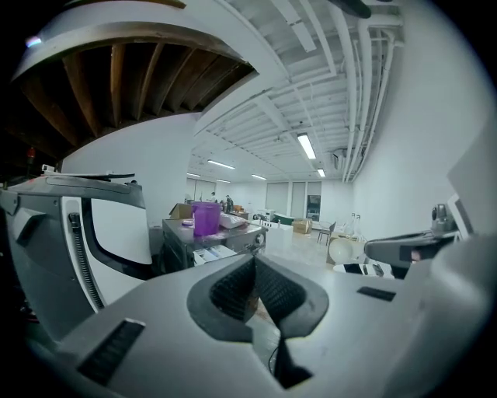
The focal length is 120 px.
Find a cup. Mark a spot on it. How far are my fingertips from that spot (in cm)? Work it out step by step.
Where the fingertips would meet: at (259, 251), depth ≈ 11.0 cm
Cup: at (206, 218), depth ≈ 55.8 cm
Forward = object depth − fingertip depth = 55.8 − 11.0 = 44.8 cm
Right of the fingertips ≈ -22.8 cm
Down from the fingertips ≈ 5.2 cm
Total distance = √(forward² + right² + down²) = √(44.8² + (-22.8)² + 5.2²) = 50.5 cm
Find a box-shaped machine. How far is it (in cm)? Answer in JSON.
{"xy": [233, 243], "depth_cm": 58.7}
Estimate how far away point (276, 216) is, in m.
5.759
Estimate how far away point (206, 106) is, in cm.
159.4
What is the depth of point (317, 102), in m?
1.360
